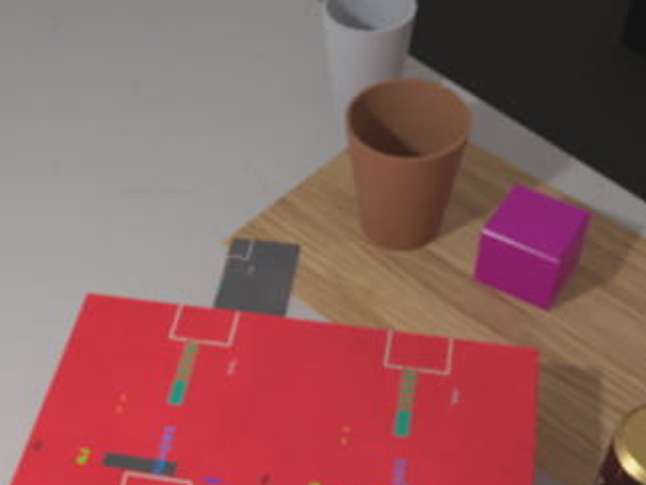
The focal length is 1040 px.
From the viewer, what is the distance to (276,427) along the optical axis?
0.619 meters

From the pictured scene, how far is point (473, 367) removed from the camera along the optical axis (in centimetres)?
64.9

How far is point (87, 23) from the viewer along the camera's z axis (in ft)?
3.285

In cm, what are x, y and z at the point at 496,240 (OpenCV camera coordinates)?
(12.0, -0.1, 73.4)

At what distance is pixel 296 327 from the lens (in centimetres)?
67.2

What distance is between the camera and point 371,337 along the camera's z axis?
0.666 m

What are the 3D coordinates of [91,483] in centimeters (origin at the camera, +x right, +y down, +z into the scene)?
(-13.4, 14.0, 59.3)

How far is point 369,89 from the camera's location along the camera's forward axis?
76.2cm

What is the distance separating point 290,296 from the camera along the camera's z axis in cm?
76.5

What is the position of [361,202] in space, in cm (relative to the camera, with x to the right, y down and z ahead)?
(2.8, -2.9, 77.6)

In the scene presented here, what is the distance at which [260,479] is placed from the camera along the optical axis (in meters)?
0.595

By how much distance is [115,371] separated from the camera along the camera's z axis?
25.52 inches
